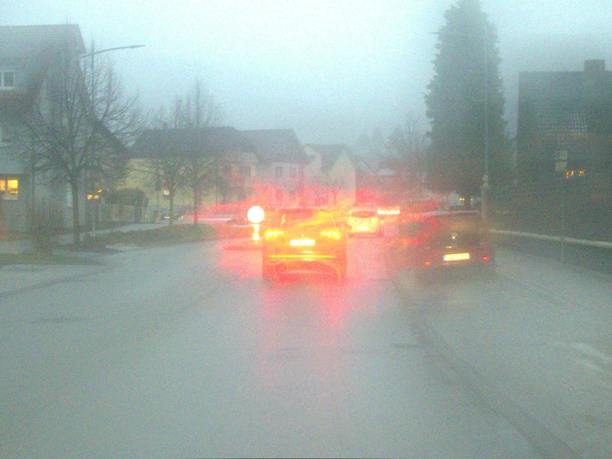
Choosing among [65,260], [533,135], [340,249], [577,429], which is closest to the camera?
[577,429]

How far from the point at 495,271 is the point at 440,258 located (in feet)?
3.75

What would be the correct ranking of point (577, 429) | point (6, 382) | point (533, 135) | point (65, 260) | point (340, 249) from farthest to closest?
1. point (533, 135)
2. point (65, 260)
3. point (340, 249)
4. point (6, 382)
5. point (577, 429)

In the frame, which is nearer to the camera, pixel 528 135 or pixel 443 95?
pixel 528 135

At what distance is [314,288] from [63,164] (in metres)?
23.6

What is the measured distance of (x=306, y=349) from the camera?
47.5 ft

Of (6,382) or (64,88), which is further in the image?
(64,88)

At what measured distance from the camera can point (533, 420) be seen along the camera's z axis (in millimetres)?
9660

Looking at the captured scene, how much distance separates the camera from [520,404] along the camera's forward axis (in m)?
10.5

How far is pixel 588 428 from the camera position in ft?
30.2

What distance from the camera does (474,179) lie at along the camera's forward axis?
194ft

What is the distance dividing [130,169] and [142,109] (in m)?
3.31

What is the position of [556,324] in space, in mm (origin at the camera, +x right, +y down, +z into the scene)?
(3462, 1301, 18176)

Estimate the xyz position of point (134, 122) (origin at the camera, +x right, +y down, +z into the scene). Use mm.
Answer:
(-6227, -3860, 47329)

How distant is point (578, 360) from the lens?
43.7 feet

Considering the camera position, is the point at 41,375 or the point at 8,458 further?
the point at 41,375

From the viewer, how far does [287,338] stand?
1631 cm

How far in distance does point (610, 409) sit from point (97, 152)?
40048 millimetres

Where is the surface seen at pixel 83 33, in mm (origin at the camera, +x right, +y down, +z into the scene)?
(-8244, -7214, 48477)

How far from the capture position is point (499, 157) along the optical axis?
2333 inches

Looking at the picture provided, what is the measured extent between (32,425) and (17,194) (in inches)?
2267

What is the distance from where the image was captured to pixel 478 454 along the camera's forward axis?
336 inches

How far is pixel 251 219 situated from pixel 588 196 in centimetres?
1873
